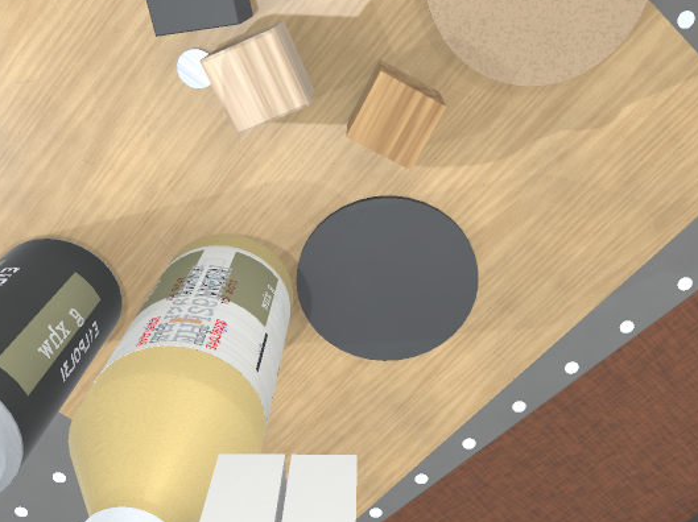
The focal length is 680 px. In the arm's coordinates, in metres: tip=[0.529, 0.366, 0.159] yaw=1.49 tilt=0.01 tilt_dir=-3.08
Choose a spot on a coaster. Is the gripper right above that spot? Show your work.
Coaster: at (387, 278)
Spot straight below the gripper: (344, 113)
Gap right in the picture ≈ 0.024 m
Gap up in the picture ≈ -0.087 m
Picture right, in the arm's axes = (cos(yaw), sin(yaw)) = (cos(1.49), sin(1.49)) = (0.081, 0.997)
Picture up, in the arm's axes = (-sin(yaw), cos(yaw)) = (-0.997, 0.081)
Move = gap right * picture right + gap up * picture up = 0.024 * (0.081, 0.997) + (-0.087) * (-0.997, 0.081) = (0.089, 0.017) m
New position = tip + move = (0.529, 0.366) + (0.089, 0.017) = (0.618, 0.383) m
Distance to move = sqrt(0.089^2 + 0.017^2) = 0.091 m
Lined up (within 0.02 m)? 0.091 >= 0.02, so no
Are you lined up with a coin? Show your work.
Coin: at (193, 69)
Spot straight below the gripper: (344, 113)
Gap right in the picture ≈ -0.070 m
Gap up in the picture ≈ 0.019 m
Picture right, in the arm's axes = (cos(yaw), sin(yaw)) = (cos(1.49), sin(1.49)) = (0.081, 0.997)
Picture up, in the arm's axes = (-sin(yaw), cos(yaw)) = (-0.997, 0.081)
Move = gap right * picture right + gap up * picture up = -0.070 * (0.081, 0.997) + 0.019 * (-0.997, 0.081) = (-0.025, -0.068) m
New position = tip + move = (0.529, 0.366) + (-0.025, -0.068) = (0.504, 0.298) m
Distance to move = sqrt((-0.025)^2 + (-0.068)^2) = 0.072 m
Lined up (within 0.02 m)? 0.072 >= 0.02, so no
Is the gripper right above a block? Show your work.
Block: at (395, 115)
Spot straight below the gripper: (344, 113)
Gap right in the picture ≈ 0.024 m
Gap up in the picture ≈ 0.007 m
Picture right, in the arm's axes = (cos(yaw), sin(yaw)) = (cos(1.49), sin(1.49)) = (0.081, 0.997)
Picture up, in the arm's axes = (-sin(yaw), cos(yaw)) = (-0.997, 0.081)
Move = gap right * picture right + gap up * picture up = 0.024 * (0.081, 0.997) + 0.007 * (-0.997, 0.081) = (-0.005, 0.024) m
New position = tip + move = (0.529, 0.366) + (-0.005, 0.024) = (0.524, 0.390) m
Distance to move = sqrt((-0.005)^2 + 0.024^2) = 0.025 m
Lined up (within 0.02 m)? 0.025 >= 0.02, so no
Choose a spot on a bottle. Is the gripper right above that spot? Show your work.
Bottle: at (181, 393)
Spot straight below the gripper: (344, 113)
Gap right in the picture ≈ -0.052 m
Gap up in the picture ≈ -0.069 m
Picture right, in the arm's axes = (cos(yaw), sin(yaw)) = (cos(1.49), sin(1.49)) = (0.081, 0.997)
Picture up, in the arm's axes = (-sin(yaw), cos(yaw)) = (-0.997, 0.081)
Move = gap right * picture right + gap up * picture up = -0.052 * (0.081, 0.997) + (-0.069) * (-0.997, 0.081) = (0.065, -0.057) m
New position = tip + move = (0.529, 0.366) + (0.065, -0.057) = (0.594, 0.309) m
Distance to move = sqrt(0.065^2 + (-0.057)^2) = 0.086 m
Lined up (within 0.02 m)? 0.086 >= 0.02, so no
